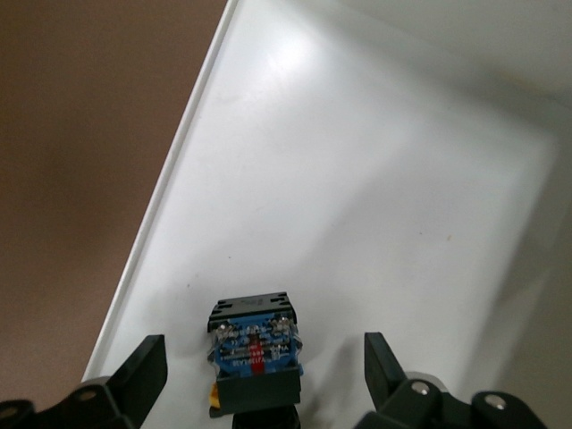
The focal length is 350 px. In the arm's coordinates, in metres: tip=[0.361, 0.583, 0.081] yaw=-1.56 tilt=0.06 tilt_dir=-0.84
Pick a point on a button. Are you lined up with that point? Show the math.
Button: pixel (255, 353)
Where the gripper would land: (265, 341)
Offset right in the picture ~ -0.004 m
Offset up in the picture ~ 0.009 m (measured in the arm's xy plane; from this camera angle, the point appears below the landing spot)
Picture right, in the arm's axes = (cos(yaw), sin(yaw)) = (cos(-1.56), sin(-1.56)) = (0.011, -1.000)
Picture up, in the arm's axes = (-sin(yaw), cos(yaw)) = (1.000, 0.011)
Move = offset right * picture right + offset up * picture up = -0.004 * (0.011, -1.000) + 0.009 * (1.000, 0.011) = (0.009, 0.004) m
New position = tip + move = (0.361, 0.583) + (0.009, 0.004) = (0.370, 0.587) m
Distance to move = sqrt(0.009**2 + 0.004**2) = 0.010 m
Lined up (within 0.02 m)? 0.010 < 0.02, so yes
